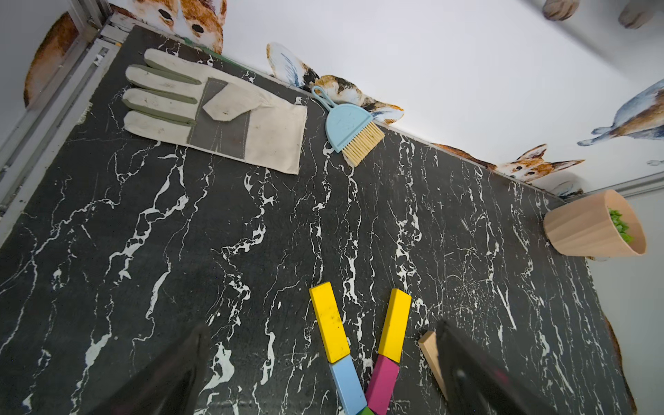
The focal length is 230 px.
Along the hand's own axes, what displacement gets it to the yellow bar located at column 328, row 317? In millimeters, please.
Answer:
right: 5, then down: 181, then forward: 149
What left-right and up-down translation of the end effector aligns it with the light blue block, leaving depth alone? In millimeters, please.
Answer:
right: 31, then down: 240
